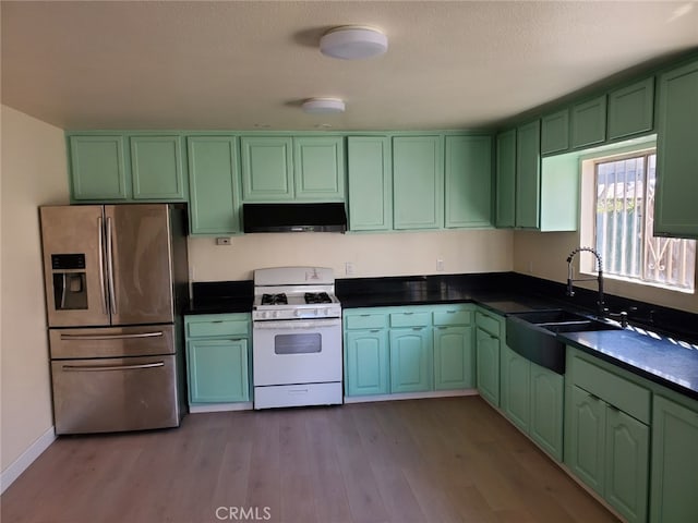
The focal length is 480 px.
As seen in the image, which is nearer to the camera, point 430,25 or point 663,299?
point 430,25

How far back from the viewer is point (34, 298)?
11.0 feet

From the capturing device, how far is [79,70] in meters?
2.36

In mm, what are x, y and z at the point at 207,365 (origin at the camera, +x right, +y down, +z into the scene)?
(-1165, 859, 3924)

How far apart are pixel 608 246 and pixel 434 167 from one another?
157 centimetres

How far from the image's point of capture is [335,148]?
418cm

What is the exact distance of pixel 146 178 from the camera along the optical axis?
3.98m

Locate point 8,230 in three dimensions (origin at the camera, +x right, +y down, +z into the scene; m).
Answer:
(-2.18, -0.20, 3.04)

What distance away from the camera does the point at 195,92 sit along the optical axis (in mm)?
2803

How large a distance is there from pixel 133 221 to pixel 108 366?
1.11 m

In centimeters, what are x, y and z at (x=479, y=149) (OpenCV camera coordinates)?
(118, -102, 432)

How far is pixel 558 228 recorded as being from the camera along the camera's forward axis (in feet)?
12.1

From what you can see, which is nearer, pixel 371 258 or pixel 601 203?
pixel 601 203

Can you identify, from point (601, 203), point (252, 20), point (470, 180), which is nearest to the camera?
point (252, 20)

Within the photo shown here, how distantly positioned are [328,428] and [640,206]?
2.70 metres

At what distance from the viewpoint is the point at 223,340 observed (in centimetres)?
392

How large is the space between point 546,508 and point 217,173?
3376 millimetres

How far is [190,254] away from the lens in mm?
4336

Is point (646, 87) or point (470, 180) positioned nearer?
point (646, 87)

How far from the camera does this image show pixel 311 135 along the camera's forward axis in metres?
4.14

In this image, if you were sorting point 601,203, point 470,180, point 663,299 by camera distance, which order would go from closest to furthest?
point 663,299
point 601,203
point 470,180

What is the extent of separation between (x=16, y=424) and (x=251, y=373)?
160 cm

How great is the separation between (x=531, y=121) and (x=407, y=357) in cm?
217
